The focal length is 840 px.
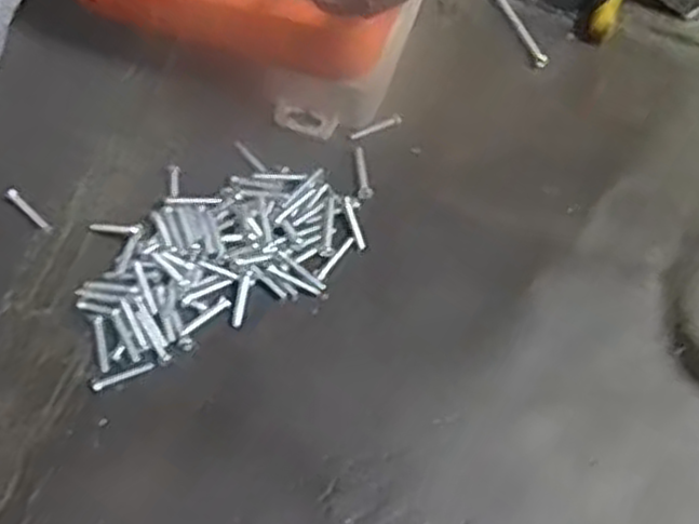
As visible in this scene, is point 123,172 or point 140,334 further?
point 123,172

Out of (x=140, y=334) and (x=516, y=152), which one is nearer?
(x=140, y=334)

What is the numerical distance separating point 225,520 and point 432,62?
20.9 centimetres

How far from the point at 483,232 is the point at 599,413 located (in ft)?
0.269

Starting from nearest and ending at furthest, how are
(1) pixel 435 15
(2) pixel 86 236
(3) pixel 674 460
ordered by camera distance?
(3) pixel 674 460 < (2) pixel 86 236 < (1) pixel 435 15

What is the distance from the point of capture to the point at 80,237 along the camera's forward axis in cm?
34.2

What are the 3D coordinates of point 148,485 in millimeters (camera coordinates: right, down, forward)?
(-73, 81, 307)

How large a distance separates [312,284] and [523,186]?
0.317ft

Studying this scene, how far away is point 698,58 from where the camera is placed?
14.51 inches

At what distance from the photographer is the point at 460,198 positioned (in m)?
0.344

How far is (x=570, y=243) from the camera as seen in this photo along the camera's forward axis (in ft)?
1.107

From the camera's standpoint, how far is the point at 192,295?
32.5 centimetres

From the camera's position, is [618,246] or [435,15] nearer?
[618,246]

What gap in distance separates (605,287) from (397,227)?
8.5 cm

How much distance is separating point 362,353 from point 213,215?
0.267 feet

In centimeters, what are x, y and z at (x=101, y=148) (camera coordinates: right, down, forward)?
(-10.6, -4.9, 35.7)

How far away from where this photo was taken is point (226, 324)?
1.063 ft

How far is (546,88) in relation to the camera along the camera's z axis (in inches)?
14.31

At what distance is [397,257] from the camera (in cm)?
33.4

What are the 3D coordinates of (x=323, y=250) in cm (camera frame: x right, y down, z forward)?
(-1.0, -0.5, 33.4)

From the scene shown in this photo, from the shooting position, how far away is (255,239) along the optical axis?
0.329 metres

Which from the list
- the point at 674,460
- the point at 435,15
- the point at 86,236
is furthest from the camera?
the point at 435,15

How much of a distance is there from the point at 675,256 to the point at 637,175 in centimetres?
3.8
